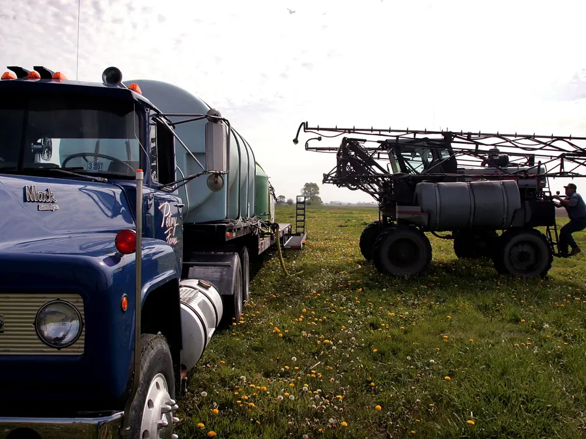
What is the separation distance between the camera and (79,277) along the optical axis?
6.95ft

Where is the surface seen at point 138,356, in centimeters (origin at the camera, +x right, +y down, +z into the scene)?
(-75, 66, 232)

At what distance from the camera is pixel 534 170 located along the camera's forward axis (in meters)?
11.6

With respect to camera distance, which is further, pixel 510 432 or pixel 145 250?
pixel 510 432

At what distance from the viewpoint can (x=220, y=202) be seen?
261 inches

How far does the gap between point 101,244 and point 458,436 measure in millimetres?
2967

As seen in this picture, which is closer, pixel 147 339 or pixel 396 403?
pixel 147 339

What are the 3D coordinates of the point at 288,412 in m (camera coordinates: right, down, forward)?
(-0.04, 1.60, 3.98)

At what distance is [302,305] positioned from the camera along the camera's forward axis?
24.3 ft

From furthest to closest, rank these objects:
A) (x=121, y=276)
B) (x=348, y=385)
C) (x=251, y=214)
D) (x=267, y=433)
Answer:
1. (x=251, y=214)
2. (x=348, y=385)
3. (x=267, y=433)
4. (x=121, y=276)

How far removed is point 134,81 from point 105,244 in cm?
427

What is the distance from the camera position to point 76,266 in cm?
213

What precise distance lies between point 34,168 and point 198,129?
320 centimetres

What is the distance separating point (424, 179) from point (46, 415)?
9774 millimetres

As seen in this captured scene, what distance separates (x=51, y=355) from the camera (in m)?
2.14

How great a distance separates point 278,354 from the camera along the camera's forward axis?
208 inches

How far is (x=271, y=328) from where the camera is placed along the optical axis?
20.5ft

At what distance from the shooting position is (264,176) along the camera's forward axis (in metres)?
12.5

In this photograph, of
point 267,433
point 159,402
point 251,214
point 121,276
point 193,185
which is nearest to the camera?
point 121,276

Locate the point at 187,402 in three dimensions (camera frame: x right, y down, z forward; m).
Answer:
(-0.90, 1.56, 4.08)

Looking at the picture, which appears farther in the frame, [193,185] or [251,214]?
[251,214]

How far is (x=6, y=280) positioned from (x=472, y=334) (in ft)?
18.0

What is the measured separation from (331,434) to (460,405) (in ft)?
3.92
